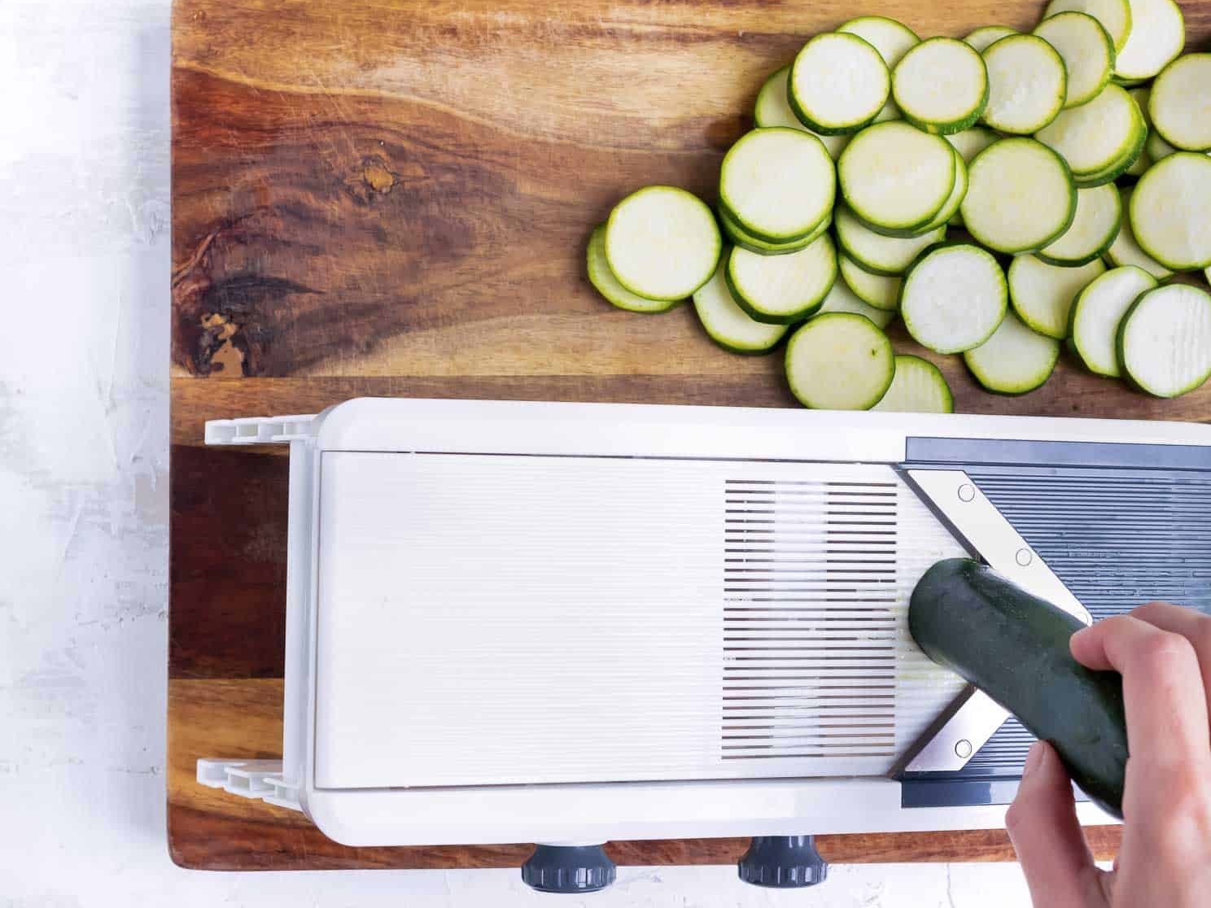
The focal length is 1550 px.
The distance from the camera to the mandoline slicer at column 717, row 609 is 49.7 centimetres.
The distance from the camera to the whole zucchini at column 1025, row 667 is 43.4 centimetres.
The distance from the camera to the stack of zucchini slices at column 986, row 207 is 58.2 centimetres.
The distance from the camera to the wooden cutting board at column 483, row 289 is 58.4 centimetres.
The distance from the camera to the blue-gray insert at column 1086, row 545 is 52.4 centimetres.
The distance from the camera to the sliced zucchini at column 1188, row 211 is 58.7 centimetres.
